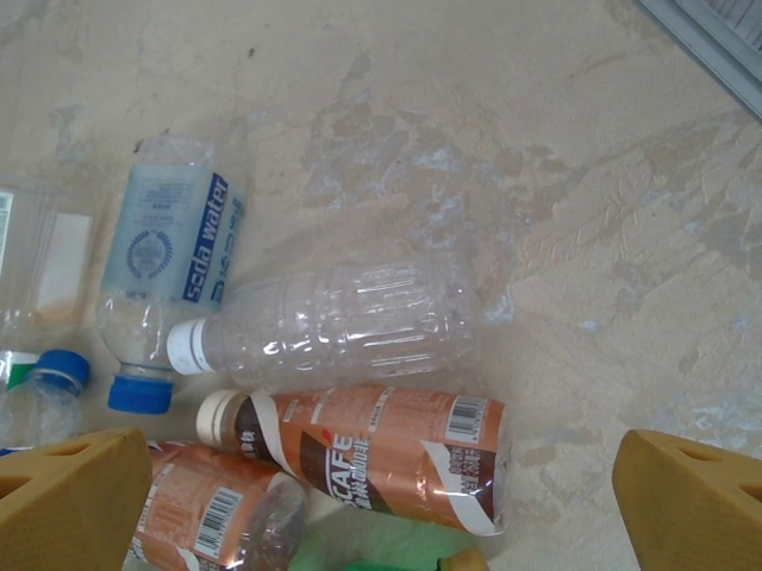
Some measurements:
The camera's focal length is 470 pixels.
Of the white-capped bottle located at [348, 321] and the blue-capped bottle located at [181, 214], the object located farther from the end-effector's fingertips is the blue-capped bottle.
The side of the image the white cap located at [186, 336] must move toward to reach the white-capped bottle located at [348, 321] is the right.
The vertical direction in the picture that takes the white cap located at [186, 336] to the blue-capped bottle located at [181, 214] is up.
